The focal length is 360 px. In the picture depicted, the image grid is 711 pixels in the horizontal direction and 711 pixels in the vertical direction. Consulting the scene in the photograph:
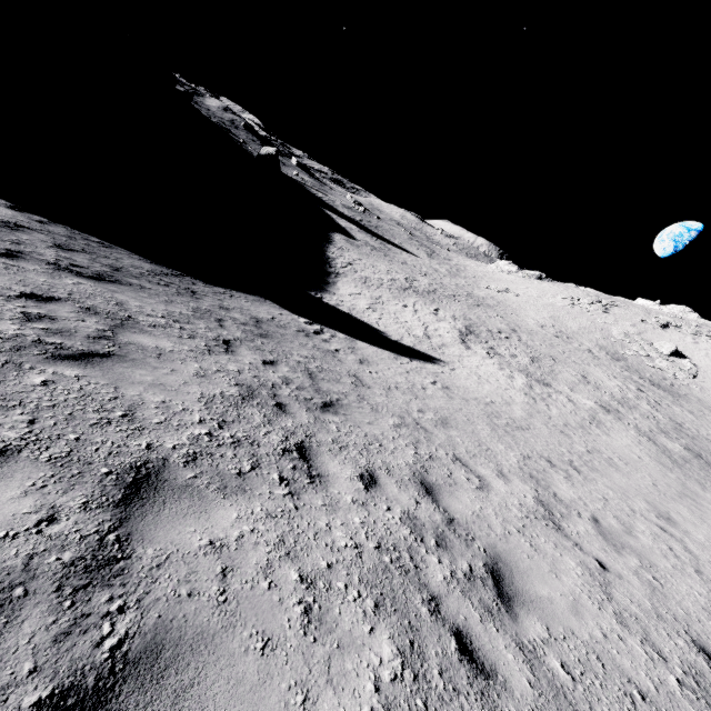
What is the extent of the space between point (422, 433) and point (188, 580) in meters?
6.56

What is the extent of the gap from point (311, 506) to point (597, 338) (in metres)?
48.2

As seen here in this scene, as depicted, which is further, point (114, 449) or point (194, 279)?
point (194, 279)

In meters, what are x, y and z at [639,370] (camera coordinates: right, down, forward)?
(28.07, 1.48, 35.16)

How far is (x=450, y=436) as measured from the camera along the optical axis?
9.17 meters

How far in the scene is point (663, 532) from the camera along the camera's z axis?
26.5ft

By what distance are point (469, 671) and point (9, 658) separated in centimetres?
296

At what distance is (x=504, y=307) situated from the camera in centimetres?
4506

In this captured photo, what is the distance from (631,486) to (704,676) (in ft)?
26.0

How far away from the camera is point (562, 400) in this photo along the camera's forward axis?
18.4 meters

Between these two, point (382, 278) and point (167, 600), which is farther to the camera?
point (382, 278)

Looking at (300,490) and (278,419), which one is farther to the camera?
(278,419)

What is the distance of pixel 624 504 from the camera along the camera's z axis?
891cm

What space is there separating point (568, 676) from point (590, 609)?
4.98 feet

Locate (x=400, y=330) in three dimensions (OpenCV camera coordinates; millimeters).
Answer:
(2786, -1548, 22016)

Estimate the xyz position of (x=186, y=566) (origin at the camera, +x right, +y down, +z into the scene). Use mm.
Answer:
(-1221, 1517, 2562)

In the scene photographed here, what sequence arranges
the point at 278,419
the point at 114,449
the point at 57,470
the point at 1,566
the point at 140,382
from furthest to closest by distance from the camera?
the point at 278,419
the point at 140,382
the point at 114,449
the point at 57,470
the point at 1,566

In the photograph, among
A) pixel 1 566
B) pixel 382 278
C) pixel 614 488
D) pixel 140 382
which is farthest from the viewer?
pixel 382 278

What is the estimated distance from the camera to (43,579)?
207 centimetres

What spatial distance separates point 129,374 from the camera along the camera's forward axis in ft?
15.5

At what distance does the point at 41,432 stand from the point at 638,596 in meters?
7.74

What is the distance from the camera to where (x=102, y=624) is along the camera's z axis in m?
1.99

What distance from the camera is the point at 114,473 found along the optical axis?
3053mm
